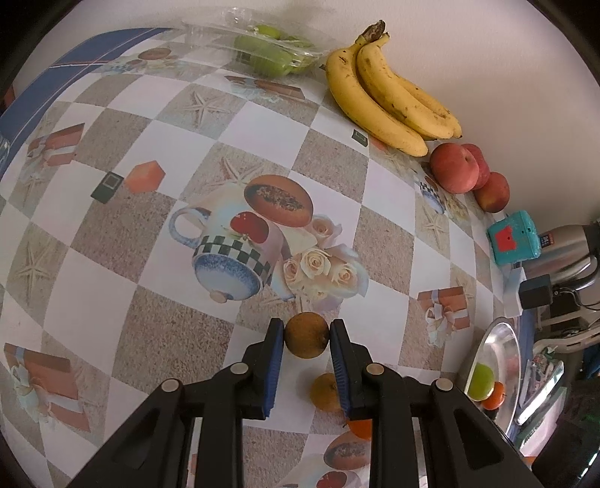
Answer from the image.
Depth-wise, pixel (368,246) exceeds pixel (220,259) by 4.6 cm.
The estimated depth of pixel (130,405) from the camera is 8.9 cm.
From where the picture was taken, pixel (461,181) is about 23.6 cm away.
